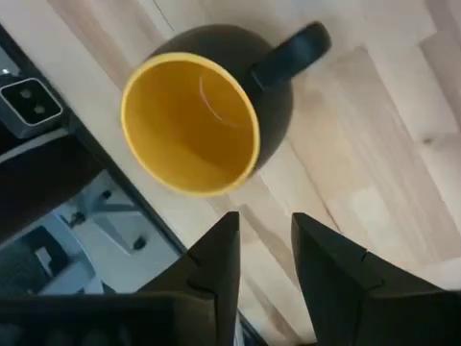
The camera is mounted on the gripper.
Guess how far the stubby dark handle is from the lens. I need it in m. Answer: 0.160
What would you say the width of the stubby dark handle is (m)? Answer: 0.018
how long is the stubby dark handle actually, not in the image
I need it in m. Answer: 0.045
